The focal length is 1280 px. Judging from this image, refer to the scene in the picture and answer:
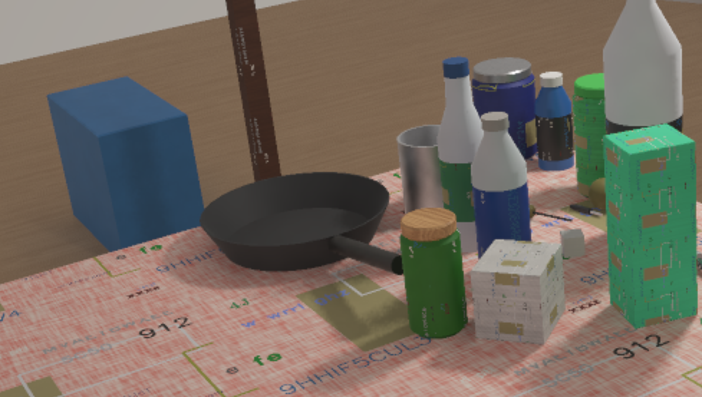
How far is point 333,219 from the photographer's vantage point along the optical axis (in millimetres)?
1677

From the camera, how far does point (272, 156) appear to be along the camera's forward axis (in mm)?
2871

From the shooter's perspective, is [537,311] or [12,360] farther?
[12,360]

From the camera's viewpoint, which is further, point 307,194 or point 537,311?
point 307,194

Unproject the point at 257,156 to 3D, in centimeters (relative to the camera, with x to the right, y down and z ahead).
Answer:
(-20.5, -9.1, 285.5)

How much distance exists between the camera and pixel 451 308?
133.0cm

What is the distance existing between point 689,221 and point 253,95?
164.2cm

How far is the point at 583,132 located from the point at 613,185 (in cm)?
32.6

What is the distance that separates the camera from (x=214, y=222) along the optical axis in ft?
5.415

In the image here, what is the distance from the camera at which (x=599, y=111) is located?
62.65 inches

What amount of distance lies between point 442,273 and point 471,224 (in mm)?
225

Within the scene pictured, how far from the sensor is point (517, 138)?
1.788 m

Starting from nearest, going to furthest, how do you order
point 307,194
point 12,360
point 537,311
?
1. point 537,311
2. point 12,360
3. point 307,194

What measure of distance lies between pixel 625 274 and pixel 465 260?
25.7 cm

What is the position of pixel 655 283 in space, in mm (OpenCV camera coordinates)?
(312, 87, 1298)

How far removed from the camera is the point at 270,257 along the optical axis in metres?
1.535

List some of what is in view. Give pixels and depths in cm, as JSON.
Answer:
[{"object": "box", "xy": [652, 224], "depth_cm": 127.4}]

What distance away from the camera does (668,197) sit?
4.158ft
